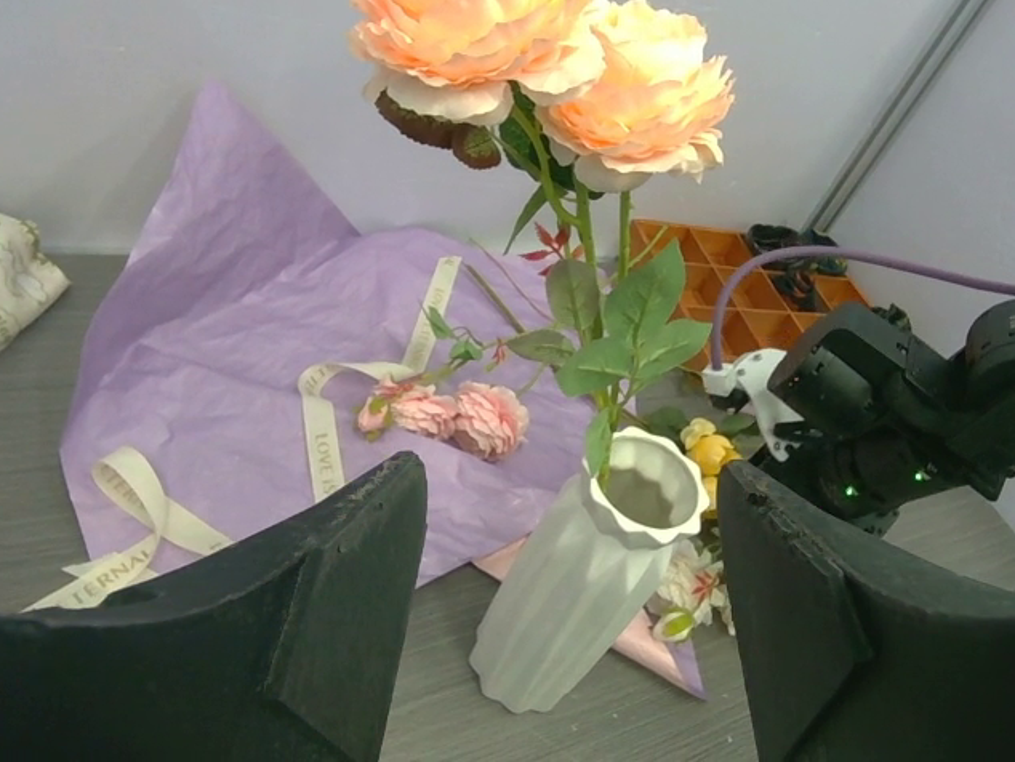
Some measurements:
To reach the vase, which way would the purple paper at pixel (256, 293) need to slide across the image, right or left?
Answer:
Right
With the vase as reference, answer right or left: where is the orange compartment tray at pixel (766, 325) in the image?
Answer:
Right
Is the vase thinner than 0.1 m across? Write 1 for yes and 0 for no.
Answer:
1
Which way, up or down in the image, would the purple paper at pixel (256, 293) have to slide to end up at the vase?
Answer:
Down
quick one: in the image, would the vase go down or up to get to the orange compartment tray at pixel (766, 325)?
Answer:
Up
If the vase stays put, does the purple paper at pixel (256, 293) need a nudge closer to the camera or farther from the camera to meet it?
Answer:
Closer
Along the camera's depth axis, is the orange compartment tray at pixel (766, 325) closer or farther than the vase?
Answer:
Farther
